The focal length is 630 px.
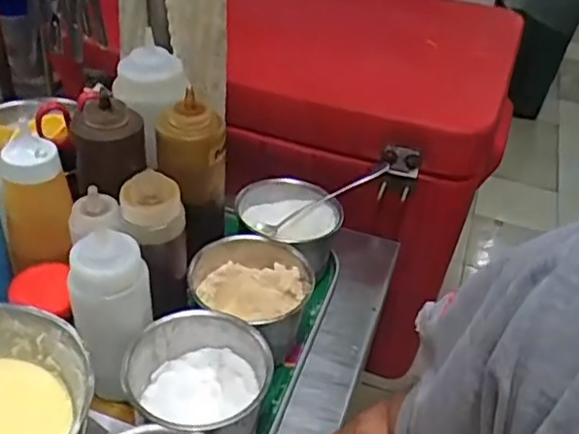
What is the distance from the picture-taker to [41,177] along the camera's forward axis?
546 mm

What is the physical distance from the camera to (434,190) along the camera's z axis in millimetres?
862

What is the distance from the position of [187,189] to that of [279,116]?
247mm

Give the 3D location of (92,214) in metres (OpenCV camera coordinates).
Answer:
(-0.177, -0.003, 0.563)

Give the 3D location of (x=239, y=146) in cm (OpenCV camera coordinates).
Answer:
(-7.3, -10.3, 90.6)

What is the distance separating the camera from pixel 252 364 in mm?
562

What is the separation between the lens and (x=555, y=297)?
222mm

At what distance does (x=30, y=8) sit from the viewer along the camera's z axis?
0.76 meters

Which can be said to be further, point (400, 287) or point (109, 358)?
point (400, 287)

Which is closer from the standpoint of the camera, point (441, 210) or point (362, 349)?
point (362, 349)

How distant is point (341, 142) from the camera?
0.85 metres

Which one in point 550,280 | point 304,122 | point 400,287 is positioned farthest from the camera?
point 400,287

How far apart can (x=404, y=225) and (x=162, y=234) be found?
476mm

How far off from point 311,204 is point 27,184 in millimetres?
320

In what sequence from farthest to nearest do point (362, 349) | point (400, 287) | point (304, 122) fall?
point (400, 287), point (304, 122), point (362, 349)

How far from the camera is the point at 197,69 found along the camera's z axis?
2.308ft

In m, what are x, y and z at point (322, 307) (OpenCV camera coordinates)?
(0.036, 0.100, 0.695)

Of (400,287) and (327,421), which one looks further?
(400,287)

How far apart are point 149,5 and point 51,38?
158 mm

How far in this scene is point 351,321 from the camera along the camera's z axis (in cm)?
69.3

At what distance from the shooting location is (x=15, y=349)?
48.2 centimetres

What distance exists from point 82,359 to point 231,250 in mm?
236

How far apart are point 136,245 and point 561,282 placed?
37.7 centimetres
